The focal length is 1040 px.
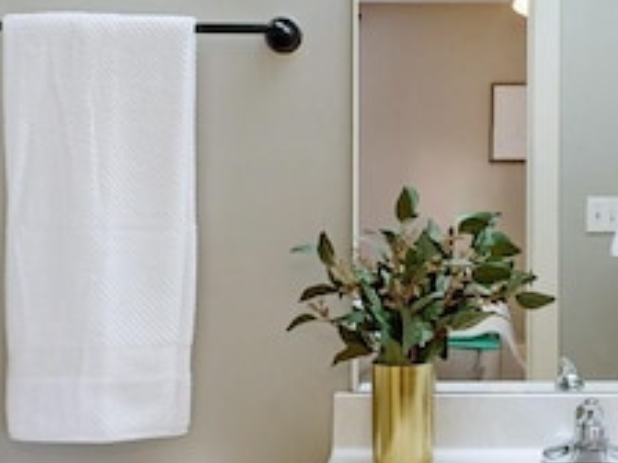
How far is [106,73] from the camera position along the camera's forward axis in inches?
68.4

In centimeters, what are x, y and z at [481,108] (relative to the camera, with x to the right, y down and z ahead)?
(30, -21, 177)

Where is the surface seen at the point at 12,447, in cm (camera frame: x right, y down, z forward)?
(-50, 37, 187)

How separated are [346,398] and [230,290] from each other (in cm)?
27

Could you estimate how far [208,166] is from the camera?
1.82 m

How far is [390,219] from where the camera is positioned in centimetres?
180

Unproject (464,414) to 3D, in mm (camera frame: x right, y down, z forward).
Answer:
(271, 316, 1795)

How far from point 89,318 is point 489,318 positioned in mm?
656

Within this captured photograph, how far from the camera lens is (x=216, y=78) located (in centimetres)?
181

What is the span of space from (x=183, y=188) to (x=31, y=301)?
0.98ft

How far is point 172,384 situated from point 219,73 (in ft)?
1.73

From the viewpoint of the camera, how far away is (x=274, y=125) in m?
1.81

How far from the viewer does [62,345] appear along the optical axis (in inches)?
68.9

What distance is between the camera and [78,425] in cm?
174

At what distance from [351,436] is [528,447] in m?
0.30

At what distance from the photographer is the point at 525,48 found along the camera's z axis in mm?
1761

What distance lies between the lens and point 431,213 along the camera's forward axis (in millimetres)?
1790

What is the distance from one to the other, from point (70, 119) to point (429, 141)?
591 millimetres
